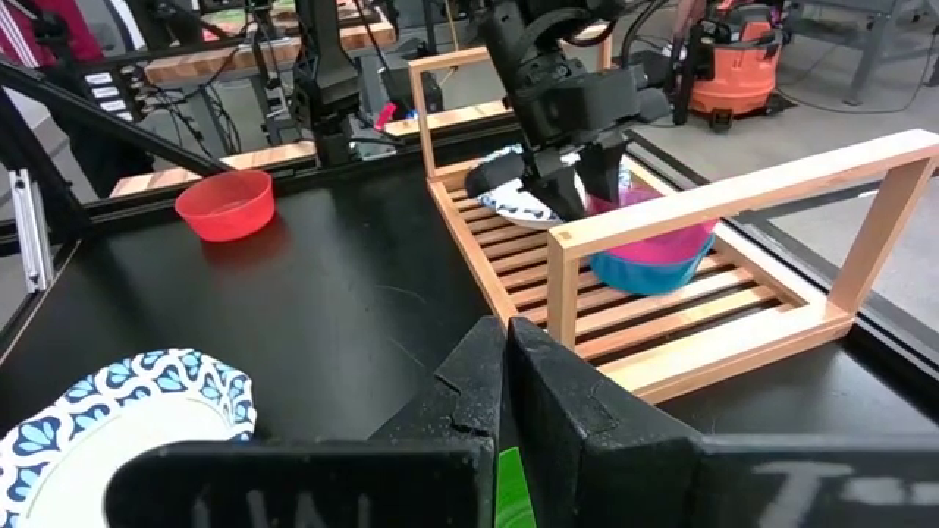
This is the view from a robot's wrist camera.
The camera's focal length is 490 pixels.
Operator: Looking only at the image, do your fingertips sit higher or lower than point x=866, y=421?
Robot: Higher
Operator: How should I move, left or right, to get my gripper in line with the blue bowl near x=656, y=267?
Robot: Right
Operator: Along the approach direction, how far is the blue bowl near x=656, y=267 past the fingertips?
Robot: ~0.257 metres
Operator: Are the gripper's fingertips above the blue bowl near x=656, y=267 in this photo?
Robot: No
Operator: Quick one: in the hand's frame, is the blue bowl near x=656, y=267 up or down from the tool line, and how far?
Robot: Down: 0.081 metres
